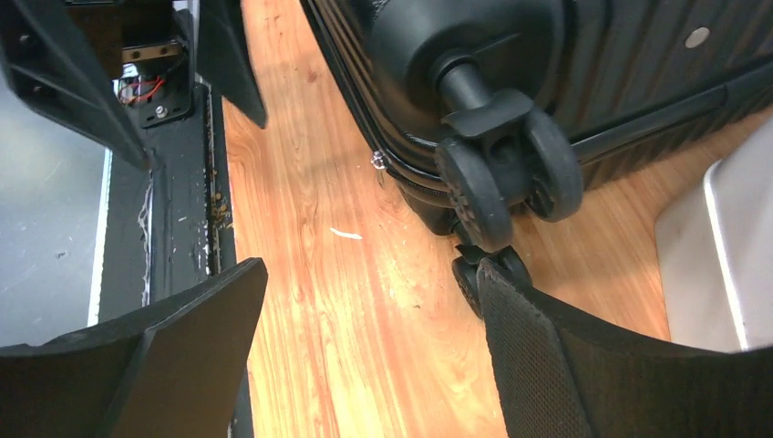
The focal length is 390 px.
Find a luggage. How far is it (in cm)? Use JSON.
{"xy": [519, 98], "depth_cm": 14.5}
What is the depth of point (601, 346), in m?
0.069
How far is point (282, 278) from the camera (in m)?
0.362
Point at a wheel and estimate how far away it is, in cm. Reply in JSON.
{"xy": [465, 173], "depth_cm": 14.4}
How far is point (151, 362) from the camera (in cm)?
7.8
